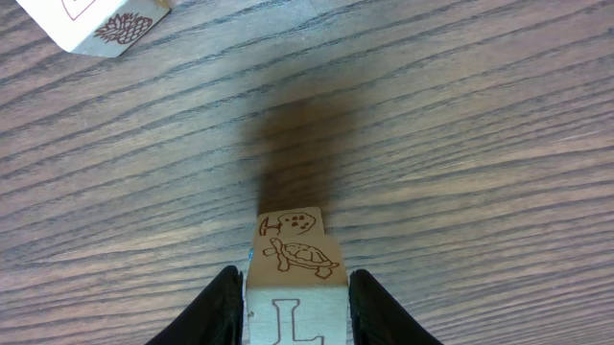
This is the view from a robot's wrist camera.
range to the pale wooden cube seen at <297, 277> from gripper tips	7 mm.
